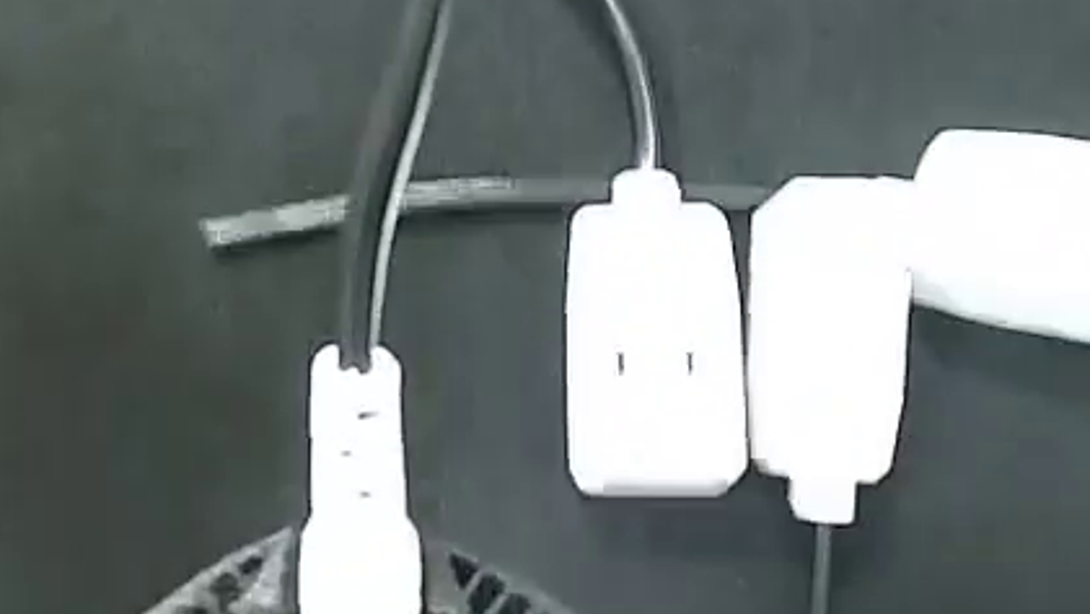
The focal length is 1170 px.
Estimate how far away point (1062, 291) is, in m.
0.202
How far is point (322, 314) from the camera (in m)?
0.233
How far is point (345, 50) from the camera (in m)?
0.240
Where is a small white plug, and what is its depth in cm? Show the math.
Location: (832, 237)
Edge pixels: (823, 521), (832, 180)
Size in the image = √((832 - 823)² + (521 - 180)²) = 341 px
True size ≈ 5.8 cm
Depth = focal length · true size / size in the image = 1170 · 5.8 / 341 = 19.9 cm
